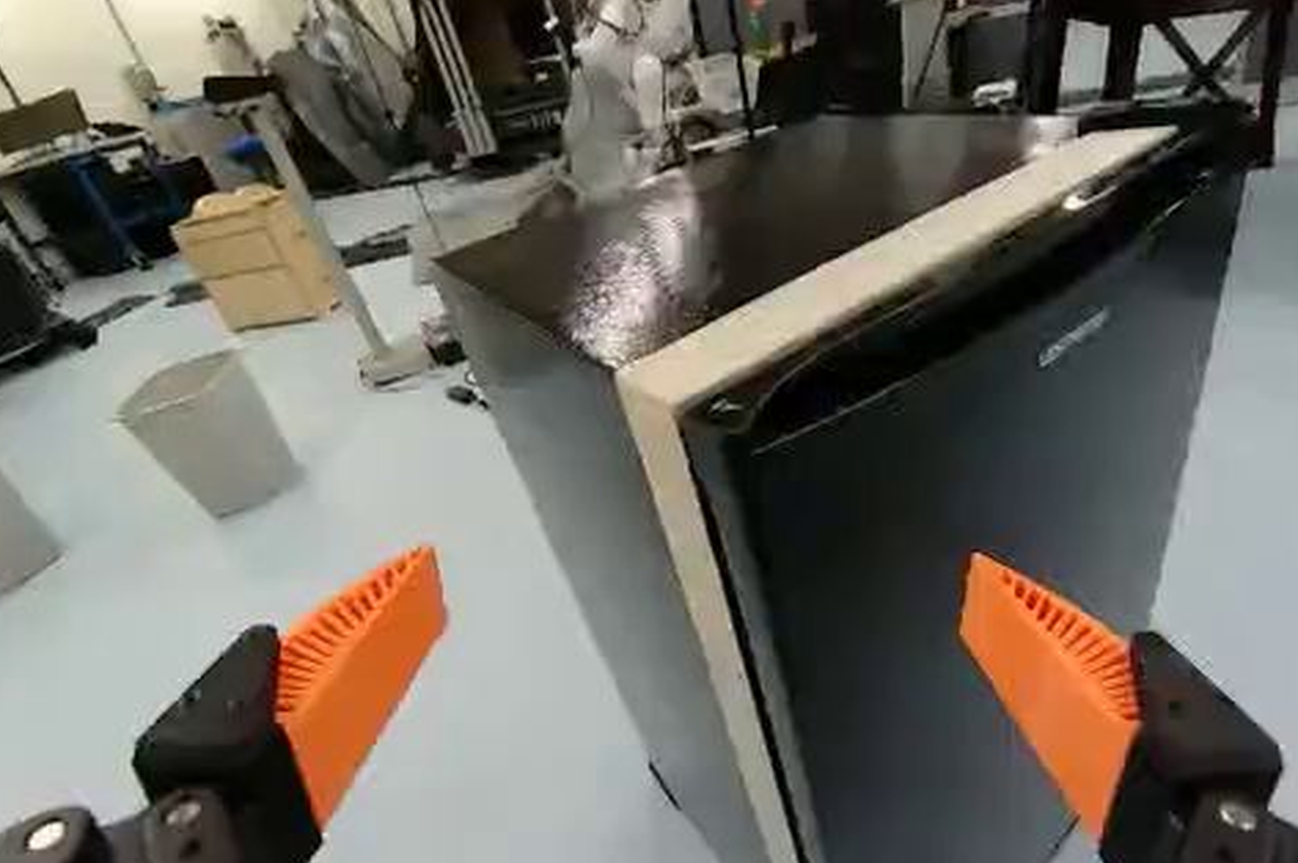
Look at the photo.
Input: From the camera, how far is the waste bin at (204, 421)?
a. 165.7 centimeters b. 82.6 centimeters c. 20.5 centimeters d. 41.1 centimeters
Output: a.
